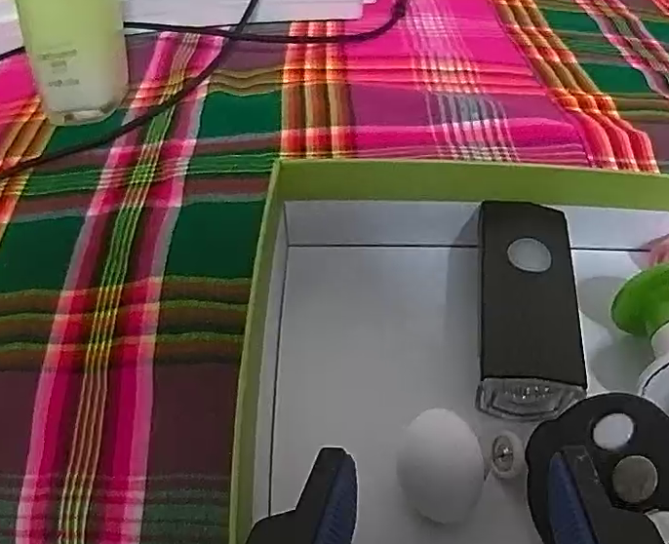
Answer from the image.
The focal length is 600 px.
Q1. How far does the green-rimmed white tray @ (549, 180) lie from the point of view of this shot?
A1. Close to 7in.

Q2. What's the as-the-crow-flies distance from point (634, 251) to the green-rimmed white tray @ (549, 180)?
A2. I get 2in.

Q3. Find the distance between point (634, 251) and the camera.
A3. It's about 7in away.

